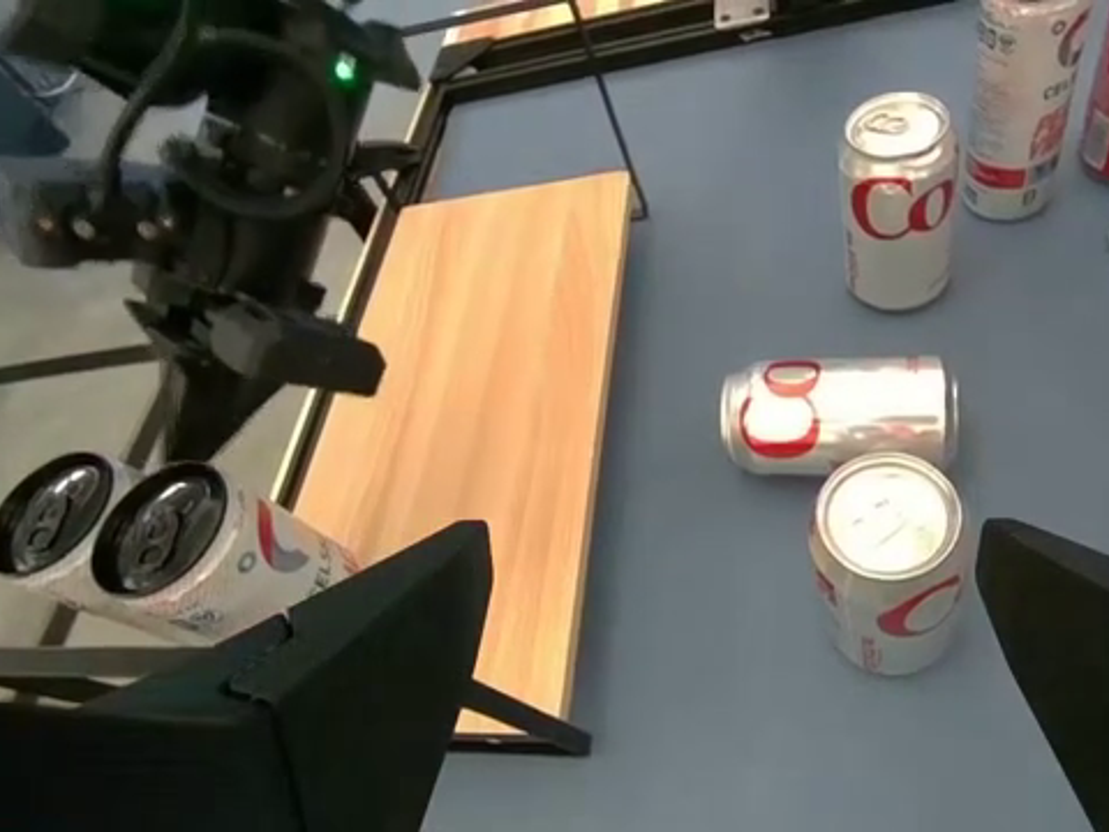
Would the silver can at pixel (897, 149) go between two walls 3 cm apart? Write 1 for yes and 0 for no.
0
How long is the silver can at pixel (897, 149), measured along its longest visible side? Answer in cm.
Approx. 13.2 cm
